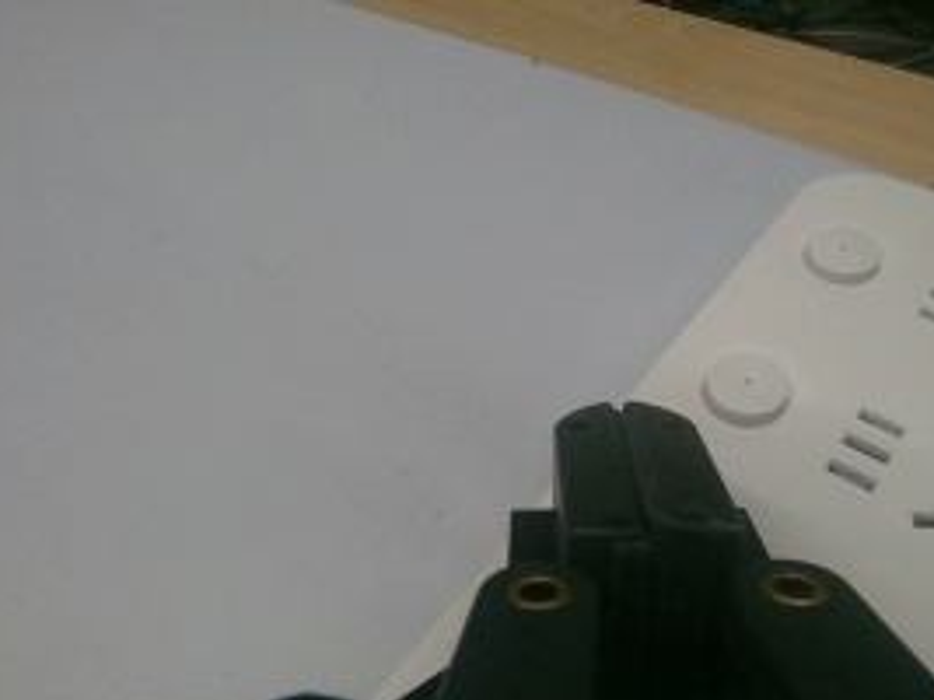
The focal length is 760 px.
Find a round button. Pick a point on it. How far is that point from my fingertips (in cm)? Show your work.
Where the fingertips would meet: pixel (594, 463), depth ~ 11.2 cm
Round button: pixel (746, 386), depth ~ 13.2 cm
Ahead = object depth - fingertip depth = 13.2 - 11.2 = 2.0 cm
Right of the fingertips ~ 2.8 cm
Down from the fingertips ~ -1.2 cm
Distance = sqrt(ahead**2 + right**2 + down**2) = sqrt(2.0**2 + 2.8**2 + (-1.2)**2) = 3.6 cm
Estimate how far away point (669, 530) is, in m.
0.07
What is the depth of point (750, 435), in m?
0.13
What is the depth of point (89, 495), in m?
0.17
